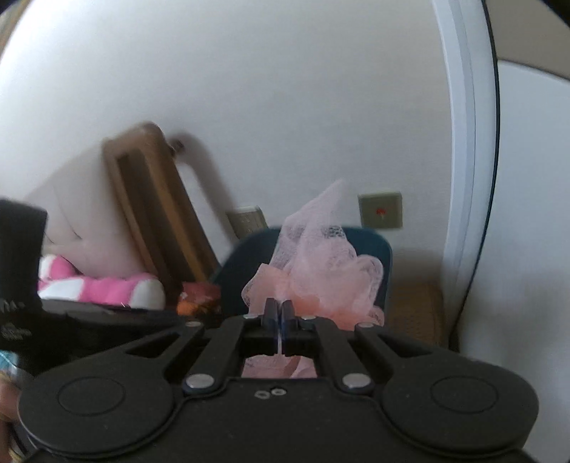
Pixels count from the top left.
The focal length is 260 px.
(1) What's the range from the camera to the point at (174, 269)?
(a) 18.5 cm
(b) 33.5 cm
(c) 10.3 cm
(d) 60.5 cm
Solution: (d) 60.5 cm
(2) If you measured from the camera, would the point at (347, 156) or the point at (432, 145) be closer?
(a) the point at (432, 145)
(b) the point at (347, 156)
Solution: (a) the point at (432, 145)
(3) What distance separates the point at (493, 262) from the camera?
(a) 148.7 cm
(b) 14.0 cm
(c) 30.8 cm
(d) 67.6 cm
Solution: (c) 30.8 cm
(4) What's the camera depth reading for the point at (139, 186)?
(a) 70.6 cm
(b) 49.0 cm
Solution: (b) 49.0 cm
(5) What depth would a depth sensor at the camera report for the point at (81, 196)?
(a) 66.2 cm
(b) 46.1 cm
Solution: (b) 46.1 cm
(6) How far away does the point at (118, 50) sit from the point where this was shot?
(a) 15.5 cm
(b) 7.1 cm
(c) 33.8 cm
(d) 73.9 cm
Solution: (c) 33.8 cm
